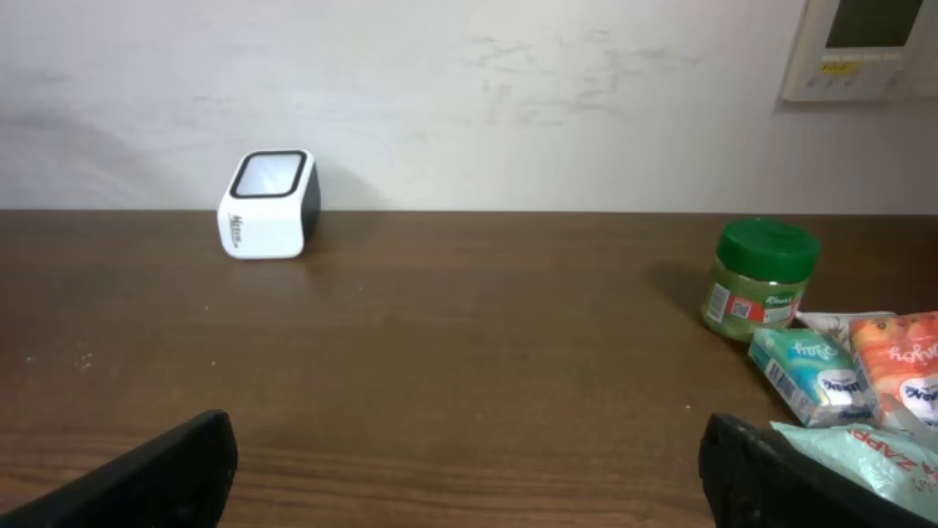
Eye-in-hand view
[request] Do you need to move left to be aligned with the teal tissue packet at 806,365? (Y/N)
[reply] N
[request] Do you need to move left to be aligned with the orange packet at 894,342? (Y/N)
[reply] N
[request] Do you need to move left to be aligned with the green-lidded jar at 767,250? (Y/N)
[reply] N
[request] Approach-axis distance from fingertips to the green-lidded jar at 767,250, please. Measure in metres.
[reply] 0.25 metres
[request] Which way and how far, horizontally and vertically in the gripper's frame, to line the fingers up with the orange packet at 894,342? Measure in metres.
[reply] right 0.26 metres and down 0.09 metres
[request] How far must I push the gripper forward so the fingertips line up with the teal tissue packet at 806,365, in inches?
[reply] 7 inches
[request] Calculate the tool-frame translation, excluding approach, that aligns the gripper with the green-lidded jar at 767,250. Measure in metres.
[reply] right 0.22 metres and down 0.07 metres
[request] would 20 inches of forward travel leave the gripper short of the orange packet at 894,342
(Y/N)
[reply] N
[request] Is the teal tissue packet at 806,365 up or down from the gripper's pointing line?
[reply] down
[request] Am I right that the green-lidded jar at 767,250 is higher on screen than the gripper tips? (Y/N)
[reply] Y
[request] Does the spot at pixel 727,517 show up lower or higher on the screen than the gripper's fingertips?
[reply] lower
